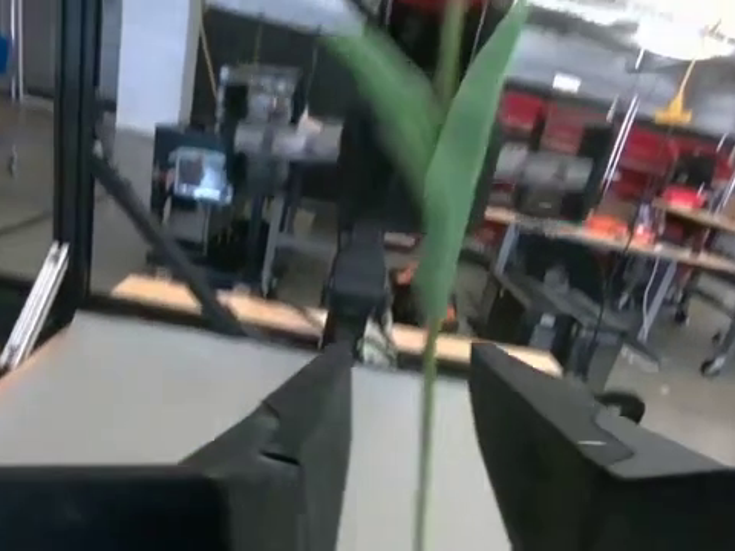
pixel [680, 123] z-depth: 4.293 meters.
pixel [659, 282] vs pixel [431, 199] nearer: Pixel [431, 199].
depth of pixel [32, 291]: 0.571 meters.
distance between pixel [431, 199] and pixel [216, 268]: 2.782 meters.
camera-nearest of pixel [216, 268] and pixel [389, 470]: Pixel [389, 470].
